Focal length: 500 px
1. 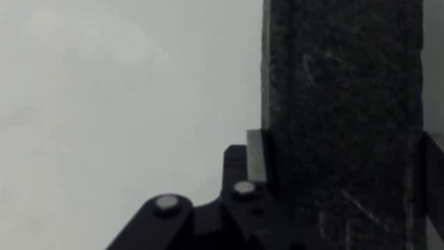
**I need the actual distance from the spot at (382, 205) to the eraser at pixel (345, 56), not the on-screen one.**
4.8 cm

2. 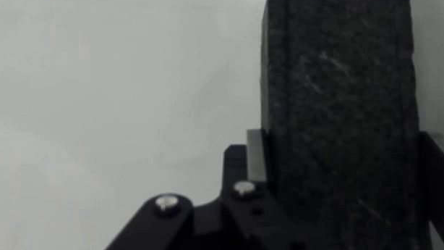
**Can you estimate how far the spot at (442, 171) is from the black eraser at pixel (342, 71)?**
4.3 cm

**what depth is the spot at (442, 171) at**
14.2 cm

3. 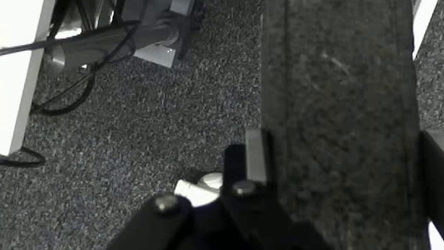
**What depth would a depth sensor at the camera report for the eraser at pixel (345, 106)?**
16.0 cm

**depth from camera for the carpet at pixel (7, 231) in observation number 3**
138.9 cm

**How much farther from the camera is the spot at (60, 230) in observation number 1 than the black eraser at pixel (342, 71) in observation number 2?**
6.3 cm

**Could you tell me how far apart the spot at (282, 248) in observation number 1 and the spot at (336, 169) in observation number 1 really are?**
6.2 cm

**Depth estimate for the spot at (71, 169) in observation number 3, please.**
131.8 cm

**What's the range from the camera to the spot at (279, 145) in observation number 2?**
15.5 cm

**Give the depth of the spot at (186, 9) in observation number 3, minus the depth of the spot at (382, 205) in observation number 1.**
94.2 cm

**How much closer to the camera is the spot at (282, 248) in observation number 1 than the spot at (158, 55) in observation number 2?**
13.5 cm

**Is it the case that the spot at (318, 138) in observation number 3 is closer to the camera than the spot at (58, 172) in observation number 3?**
Yes

